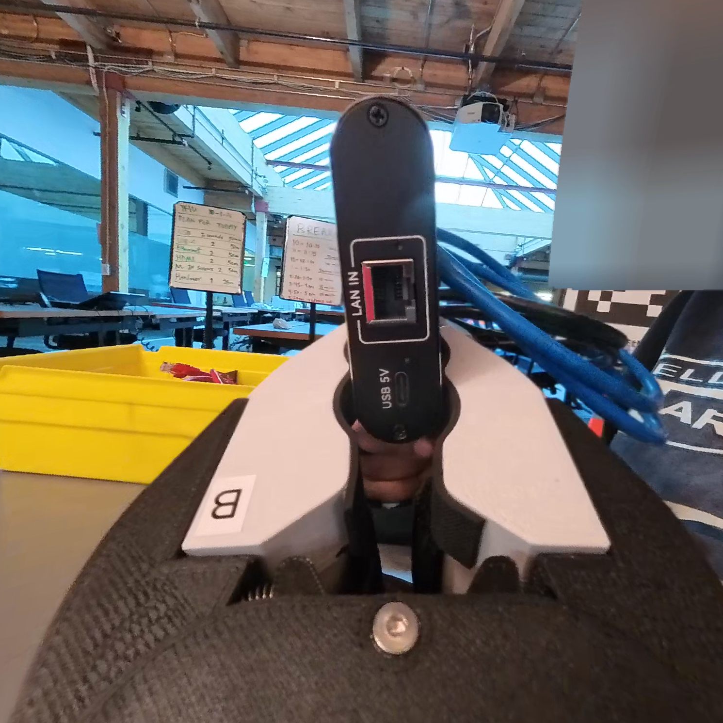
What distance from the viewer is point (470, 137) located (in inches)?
139.66

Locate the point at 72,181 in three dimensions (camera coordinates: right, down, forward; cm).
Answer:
(-358.8, -227.9, 533.2)

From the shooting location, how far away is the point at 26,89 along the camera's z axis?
471.5 cm

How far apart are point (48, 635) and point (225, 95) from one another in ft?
16.475

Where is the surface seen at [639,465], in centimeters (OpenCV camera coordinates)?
(16.6, 6.1, 21.6)

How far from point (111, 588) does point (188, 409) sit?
0.310 metres

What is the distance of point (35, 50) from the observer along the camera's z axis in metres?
4.104

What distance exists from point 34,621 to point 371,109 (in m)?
0.289

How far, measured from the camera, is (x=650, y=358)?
27.8 centimetres

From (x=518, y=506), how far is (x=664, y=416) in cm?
22.3

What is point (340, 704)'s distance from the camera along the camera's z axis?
0.044 meters

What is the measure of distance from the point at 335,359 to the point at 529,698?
82mm

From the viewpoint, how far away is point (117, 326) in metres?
2.791

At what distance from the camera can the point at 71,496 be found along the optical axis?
1.165 feet

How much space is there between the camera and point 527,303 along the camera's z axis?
12.4 centimetres

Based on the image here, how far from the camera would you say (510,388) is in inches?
3.68

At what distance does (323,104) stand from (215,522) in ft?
15.532

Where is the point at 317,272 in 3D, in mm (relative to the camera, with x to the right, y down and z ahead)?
(-158, -352, 1567)
